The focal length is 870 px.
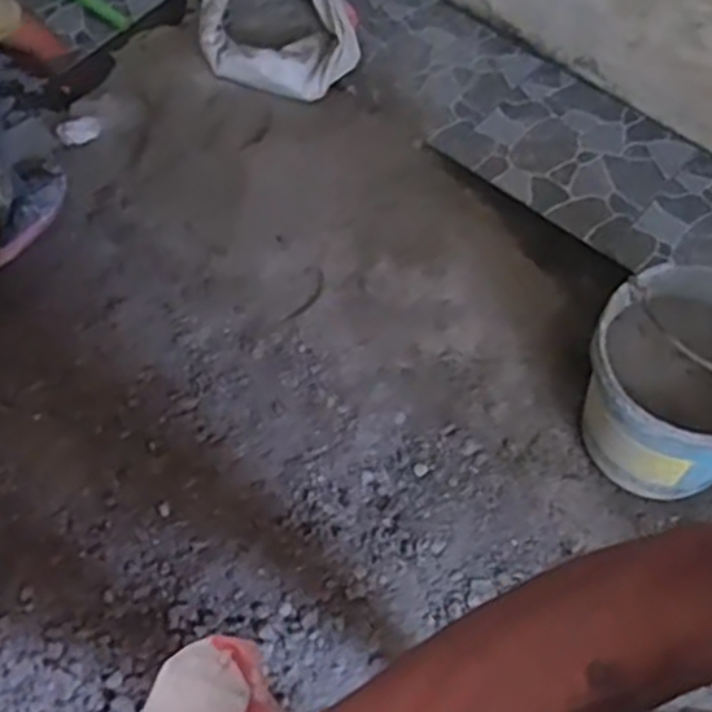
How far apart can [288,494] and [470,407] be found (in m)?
0.360

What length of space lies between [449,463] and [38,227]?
36.27 inches

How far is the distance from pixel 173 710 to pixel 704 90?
1.583m

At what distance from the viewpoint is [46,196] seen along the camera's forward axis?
1730 millimetres

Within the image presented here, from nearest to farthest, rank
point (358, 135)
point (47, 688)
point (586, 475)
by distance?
point (47, 688) < point (586, 475) < point (358, 135)

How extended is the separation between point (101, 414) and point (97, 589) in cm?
31.8

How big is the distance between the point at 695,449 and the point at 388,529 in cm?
52.1

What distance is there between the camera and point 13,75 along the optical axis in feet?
6.157

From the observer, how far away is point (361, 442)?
5.083 feet

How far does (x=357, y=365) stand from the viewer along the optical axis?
160.5cm

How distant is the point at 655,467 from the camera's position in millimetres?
1431

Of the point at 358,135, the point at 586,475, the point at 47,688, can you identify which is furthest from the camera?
the point at 358,135

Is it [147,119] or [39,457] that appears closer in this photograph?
[39,457]

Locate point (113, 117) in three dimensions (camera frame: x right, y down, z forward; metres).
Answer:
(-0.508, -0.501, 1.828)

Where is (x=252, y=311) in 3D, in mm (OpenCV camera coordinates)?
(-201, -85, 1683)

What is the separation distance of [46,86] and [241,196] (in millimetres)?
550

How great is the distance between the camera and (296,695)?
1367 mm

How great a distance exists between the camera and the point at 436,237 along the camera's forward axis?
1660 mm

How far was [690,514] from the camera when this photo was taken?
1482mm

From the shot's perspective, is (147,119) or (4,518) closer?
(4,518)

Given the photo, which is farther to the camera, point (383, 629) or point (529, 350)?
point (529, 350)

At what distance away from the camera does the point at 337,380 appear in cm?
159.8

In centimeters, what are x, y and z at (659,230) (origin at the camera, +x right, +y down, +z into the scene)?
(60.1, -24.9, 170.9)
